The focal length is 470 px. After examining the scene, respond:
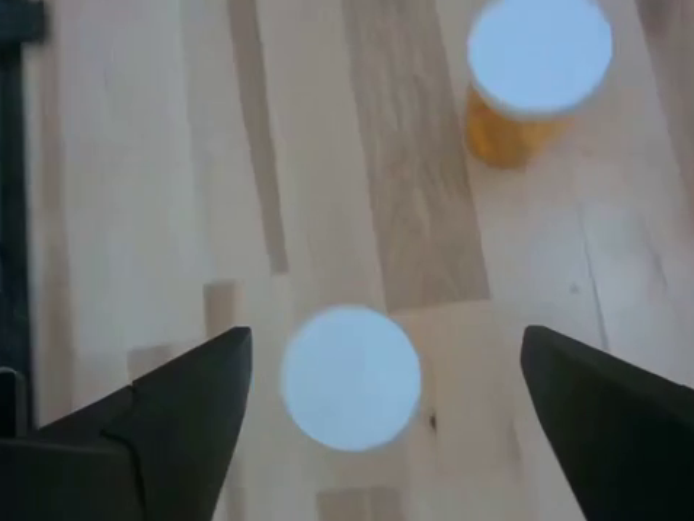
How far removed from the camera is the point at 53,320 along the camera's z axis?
9.63 inches

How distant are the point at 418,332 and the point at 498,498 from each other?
7.6cm

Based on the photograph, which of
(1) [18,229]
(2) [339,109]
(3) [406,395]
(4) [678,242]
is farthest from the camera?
(1) [18,229]

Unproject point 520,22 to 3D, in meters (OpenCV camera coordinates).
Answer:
(0.057, -0.079, 0.156)

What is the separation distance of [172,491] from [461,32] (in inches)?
9.06

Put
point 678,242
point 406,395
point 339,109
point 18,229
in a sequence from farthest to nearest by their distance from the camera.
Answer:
point 18,229 > point 339,109 > point 678,242 > point 406,395

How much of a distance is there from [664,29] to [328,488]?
255 mm

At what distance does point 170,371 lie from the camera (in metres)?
0.08

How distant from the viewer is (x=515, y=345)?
0.20 metres

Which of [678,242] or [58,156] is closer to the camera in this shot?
[678,242]

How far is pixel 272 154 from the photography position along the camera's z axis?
0.777 feet

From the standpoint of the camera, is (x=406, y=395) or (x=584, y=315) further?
(x=584, y=315)

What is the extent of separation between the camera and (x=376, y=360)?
0.15 m

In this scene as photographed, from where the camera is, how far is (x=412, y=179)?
22.3 centimetres

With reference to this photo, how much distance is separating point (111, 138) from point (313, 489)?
0.21m

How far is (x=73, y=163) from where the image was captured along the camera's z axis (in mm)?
256

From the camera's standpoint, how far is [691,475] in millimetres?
60

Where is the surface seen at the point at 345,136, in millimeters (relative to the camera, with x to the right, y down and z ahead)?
(-1, -61, 231)

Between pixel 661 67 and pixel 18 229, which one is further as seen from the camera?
pixel 18 229

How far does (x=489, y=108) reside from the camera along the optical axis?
0.18 meters

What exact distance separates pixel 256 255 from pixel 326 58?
105 mm

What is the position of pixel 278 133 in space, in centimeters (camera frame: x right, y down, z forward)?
(-3.4, -6.4, 23.8)
